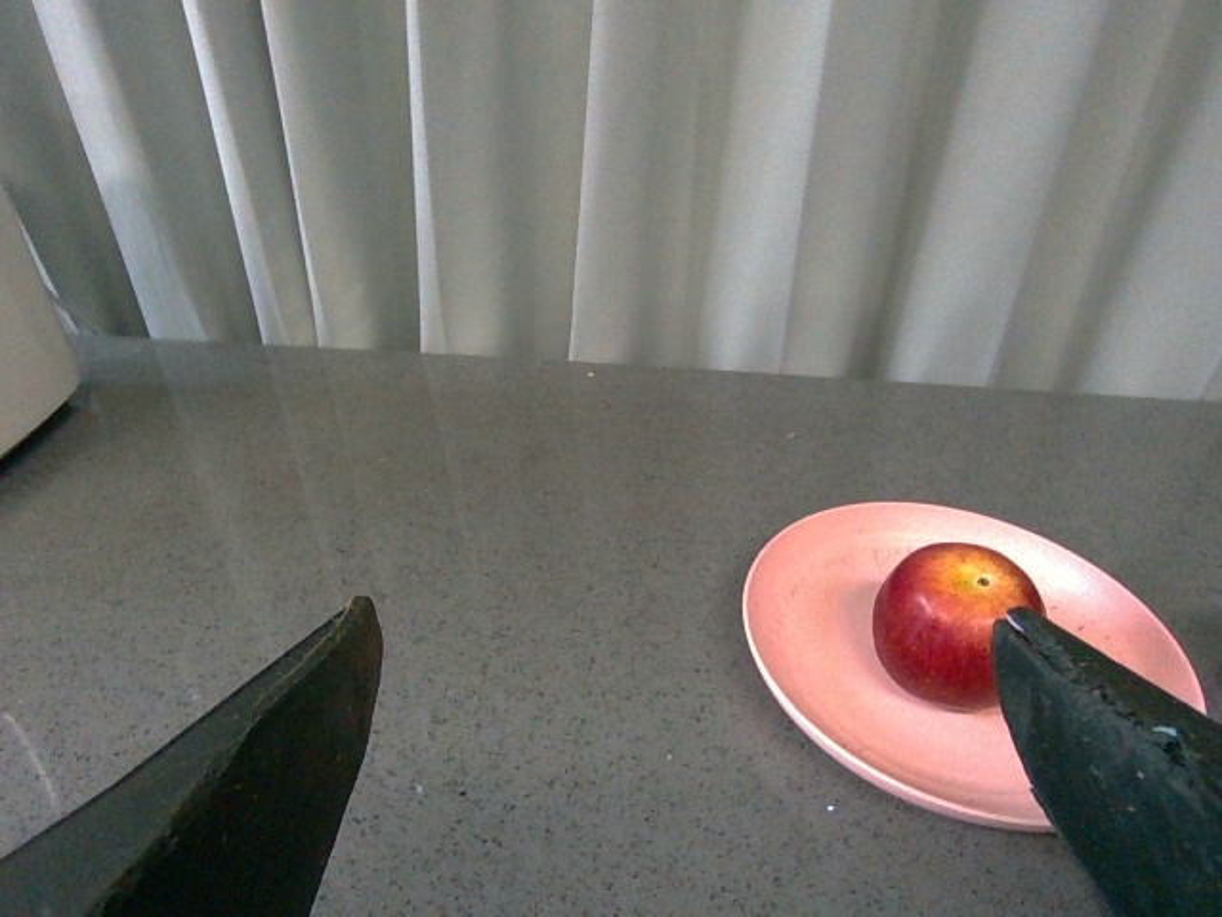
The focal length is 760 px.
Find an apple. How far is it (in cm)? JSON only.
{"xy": [940, 602], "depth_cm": 35.7}
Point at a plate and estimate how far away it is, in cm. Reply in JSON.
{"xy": [867, 715], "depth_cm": 38.0}
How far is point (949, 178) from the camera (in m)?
0.62
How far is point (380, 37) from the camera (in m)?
0.63
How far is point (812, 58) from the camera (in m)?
0.58
